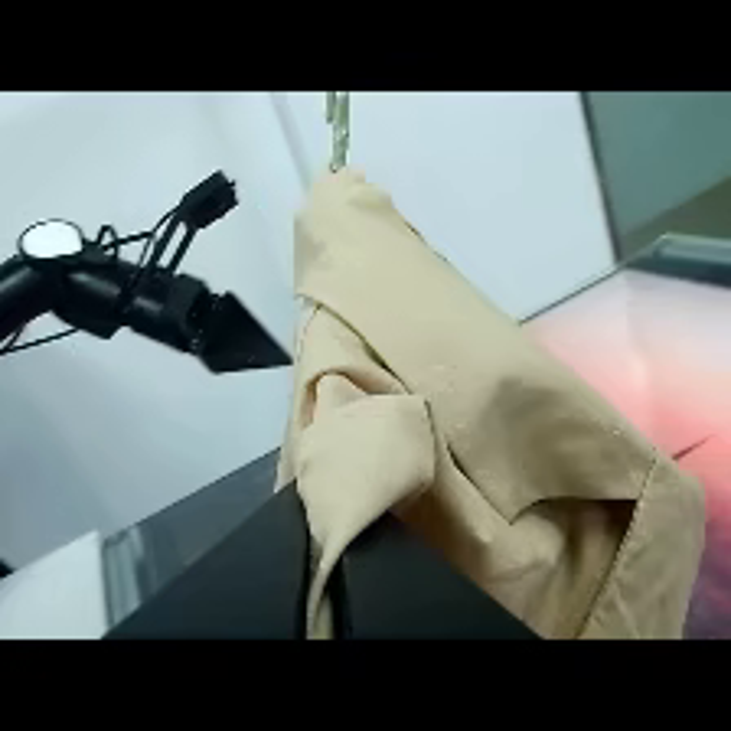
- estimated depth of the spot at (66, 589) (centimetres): 106.0
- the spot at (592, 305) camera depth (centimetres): 126.8
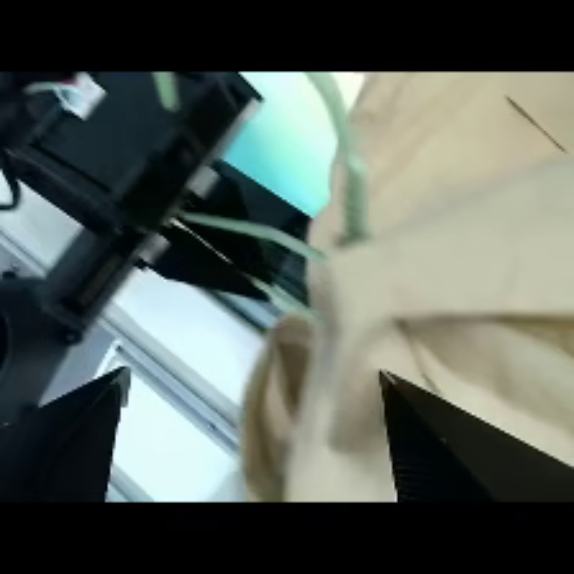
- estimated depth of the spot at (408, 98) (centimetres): 42.1
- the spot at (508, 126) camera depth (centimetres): 39.4
